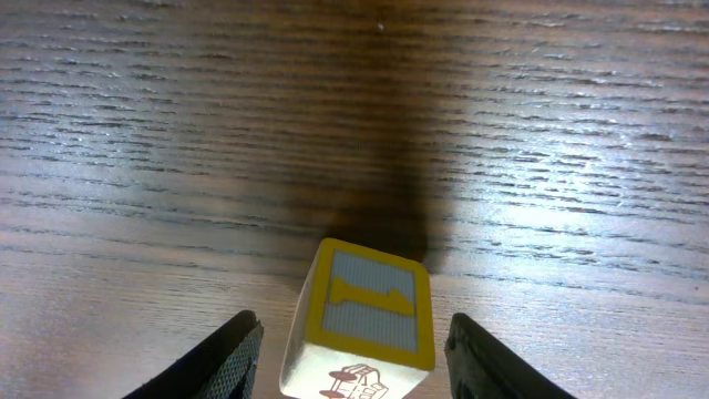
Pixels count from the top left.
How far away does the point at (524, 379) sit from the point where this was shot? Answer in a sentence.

The point at (524, 379) appears at a camera distance of 6.1 centimetres.

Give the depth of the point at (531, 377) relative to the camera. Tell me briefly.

The point at (531, 377) sits 6.2 centimetres from the camera.

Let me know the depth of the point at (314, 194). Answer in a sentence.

From where the picture was taken, the point at (314, 194) is about 8.5 centimetres away.

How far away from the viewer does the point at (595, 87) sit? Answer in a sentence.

The point at (595, 87) has a depth from the camera of 6.3 centimetres.

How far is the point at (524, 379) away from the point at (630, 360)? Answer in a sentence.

The real-world distance between the point at (524, 379) and the point at (630, 360) is approximately 9.3 centimetres.

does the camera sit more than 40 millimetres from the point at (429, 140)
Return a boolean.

True

